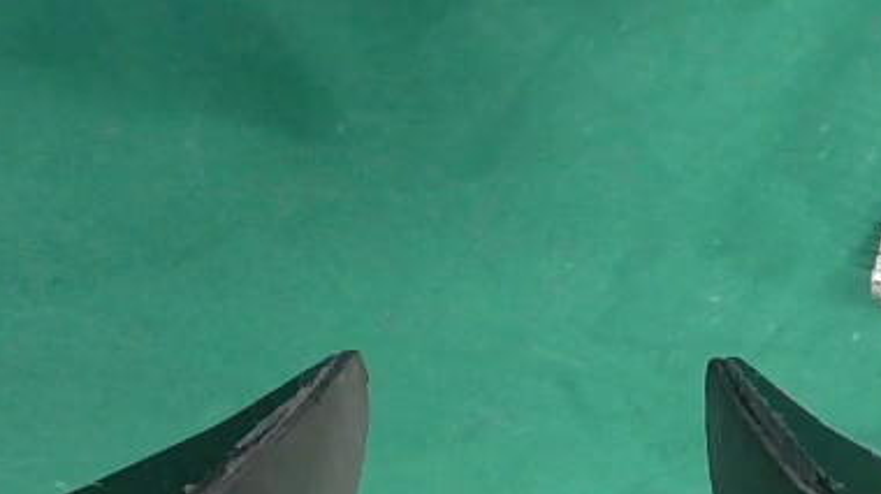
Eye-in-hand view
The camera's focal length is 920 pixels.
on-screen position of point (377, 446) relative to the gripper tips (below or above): below
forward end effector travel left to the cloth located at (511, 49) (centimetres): 7
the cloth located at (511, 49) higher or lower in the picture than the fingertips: higher
